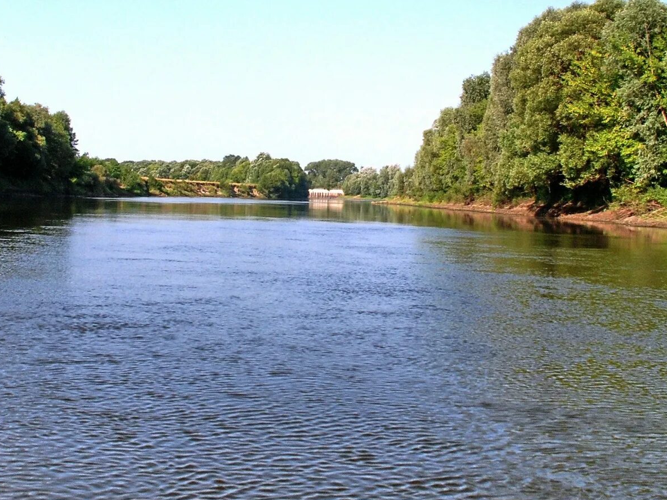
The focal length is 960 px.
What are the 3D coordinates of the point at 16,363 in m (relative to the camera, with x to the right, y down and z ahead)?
(-4.27, 1.51, 13.06)

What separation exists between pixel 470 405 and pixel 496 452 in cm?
195

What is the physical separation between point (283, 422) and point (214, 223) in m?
54.1

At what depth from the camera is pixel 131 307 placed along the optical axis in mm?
19027

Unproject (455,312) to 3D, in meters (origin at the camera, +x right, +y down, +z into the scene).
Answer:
(2.44, 1.22, 19.39)

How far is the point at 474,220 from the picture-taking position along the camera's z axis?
3027 inches

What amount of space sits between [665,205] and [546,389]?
60061 mm

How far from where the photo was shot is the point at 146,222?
61556mm

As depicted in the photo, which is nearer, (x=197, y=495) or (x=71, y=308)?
(x=197, y=495)

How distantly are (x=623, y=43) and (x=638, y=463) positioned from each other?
68.6 metres

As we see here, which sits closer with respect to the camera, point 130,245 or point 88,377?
point 88,377

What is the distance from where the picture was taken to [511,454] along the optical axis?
30.6ft

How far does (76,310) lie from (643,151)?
57.1m

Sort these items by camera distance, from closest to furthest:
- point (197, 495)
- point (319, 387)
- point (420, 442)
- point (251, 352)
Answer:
point (197, 495) → point (420, 442) → point (319, 387) → point (251, 352)

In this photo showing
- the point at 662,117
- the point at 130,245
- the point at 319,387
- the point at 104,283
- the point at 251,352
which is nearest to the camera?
the point at 319,387

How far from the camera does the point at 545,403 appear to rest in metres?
11.4

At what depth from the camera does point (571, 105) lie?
7577 cm

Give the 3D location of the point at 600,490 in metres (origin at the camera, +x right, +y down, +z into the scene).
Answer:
(2.25, 2.01, 8.28)

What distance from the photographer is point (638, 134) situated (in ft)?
230

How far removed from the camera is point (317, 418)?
1042 centimetres

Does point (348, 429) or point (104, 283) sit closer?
point (348, 429)

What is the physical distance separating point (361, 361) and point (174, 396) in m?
3.43

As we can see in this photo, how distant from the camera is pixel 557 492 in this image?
26.9ft
